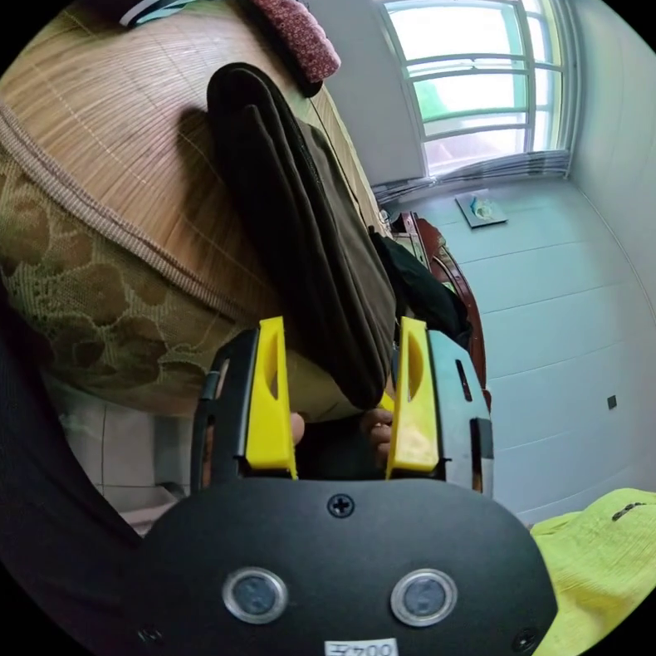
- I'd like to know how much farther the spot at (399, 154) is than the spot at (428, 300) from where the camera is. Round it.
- 0.9 m.
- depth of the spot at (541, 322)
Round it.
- 1.4 m.
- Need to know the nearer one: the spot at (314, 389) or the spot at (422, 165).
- The spot at (314, 389).
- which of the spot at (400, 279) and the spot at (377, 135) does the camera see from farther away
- The spot at (377, 135).
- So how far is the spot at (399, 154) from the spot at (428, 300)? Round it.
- 1.9 m.
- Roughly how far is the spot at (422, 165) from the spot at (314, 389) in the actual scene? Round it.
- 2.6 m.
